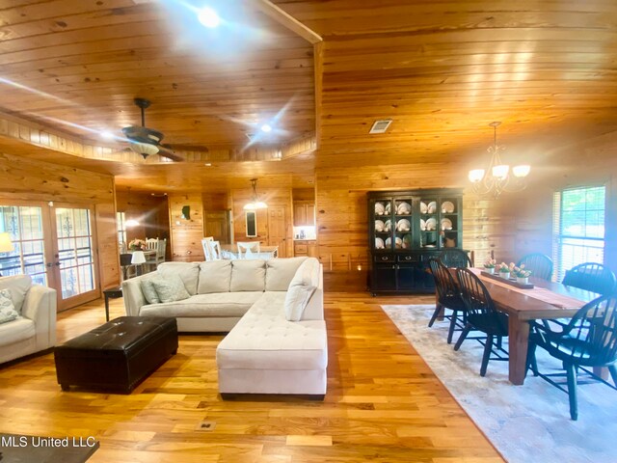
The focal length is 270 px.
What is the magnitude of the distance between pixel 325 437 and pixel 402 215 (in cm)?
411

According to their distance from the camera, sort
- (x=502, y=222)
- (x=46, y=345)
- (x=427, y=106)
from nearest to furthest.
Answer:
1. (x=427, y=106)
2. (x=46, y=345)
3. (x=502, y=222)

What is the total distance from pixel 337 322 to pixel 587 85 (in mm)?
3585

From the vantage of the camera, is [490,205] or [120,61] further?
[490,205]

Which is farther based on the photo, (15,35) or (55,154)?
(55,154)

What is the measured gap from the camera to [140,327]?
268 cm

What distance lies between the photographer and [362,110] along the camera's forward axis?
2625mm

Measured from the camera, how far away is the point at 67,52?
190cm

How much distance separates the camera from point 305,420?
6.59 feet

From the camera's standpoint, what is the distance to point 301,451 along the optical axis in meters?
1.74

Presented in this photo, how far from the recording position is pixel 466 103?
101 inches

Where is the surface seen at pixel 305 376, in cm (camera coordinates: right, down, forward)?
(-3, 119, 220)

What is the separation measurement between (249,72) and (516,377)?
11.4ft

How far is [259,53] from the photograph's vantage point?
1.94m

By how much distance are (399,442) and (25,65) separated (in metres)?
3.87

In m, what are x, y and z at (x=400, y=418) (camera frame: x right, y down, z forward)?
(0.69, 1.41, 2.03)

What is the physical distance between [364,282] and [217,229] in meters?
5.49

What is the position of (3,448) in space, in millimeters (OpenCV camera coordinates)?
(-1471, 1043, 1294)

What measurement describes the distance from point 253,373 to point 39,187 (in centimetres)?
475

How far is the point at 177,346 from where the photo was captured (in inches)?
121

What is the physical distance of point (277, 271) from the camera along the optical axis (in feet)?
13.3

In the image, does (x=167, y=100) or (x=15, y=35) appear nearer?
(x=15, y=35)

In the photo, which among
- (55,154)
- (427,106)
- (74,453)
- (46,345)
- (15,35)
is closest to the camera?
(74,453)
